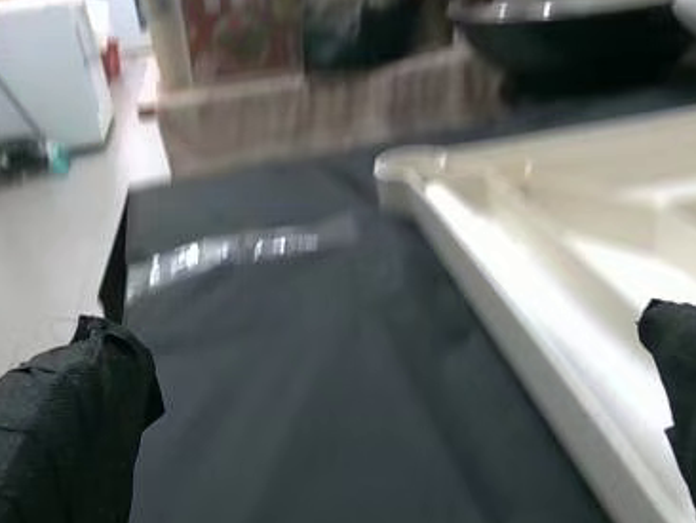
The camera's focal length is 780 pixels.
Measured point to point, the rail @ (x=569, y=339) and the point at (x=582, y=339) are 0.7 cm apart.
The segment joining the point at (x=251, y=320) and the point at (x=580, y=520) has a length of 23.7 cm.
Along the optical axis, the point at (x=251, y=320) is offset behind the rail @ (x=569, y=339) by 12.0 cm.
From the viewpoint of this photo, the point at (x=309, y=364) is 40.8 cm away.
The segment joining the point at (x=541, y=303) and the point at (x=453, y=314) has a length of 6.9 cm.
Of the point at (x=541, y=303) and the point at (x=453, y=314), the one nearer the lens is the point at (x=541, y=303).
